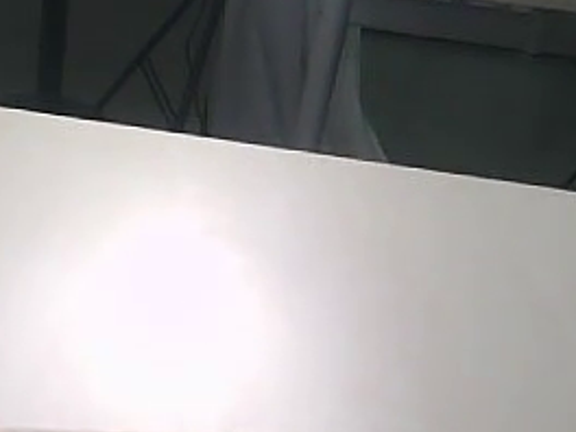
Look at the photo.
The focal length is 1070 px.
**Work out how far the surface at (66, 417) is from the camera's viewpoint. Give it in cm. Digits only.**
49.6

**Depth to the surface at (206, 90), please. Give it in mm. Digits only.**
2593

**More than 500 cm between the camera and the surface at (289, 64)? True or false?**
false

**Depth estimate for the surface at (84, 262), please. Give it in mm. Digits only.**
629

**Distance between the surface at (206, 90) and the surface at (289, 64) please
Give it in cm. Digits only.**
34.8

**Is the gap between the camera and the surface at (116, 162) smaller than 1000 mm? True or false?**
true

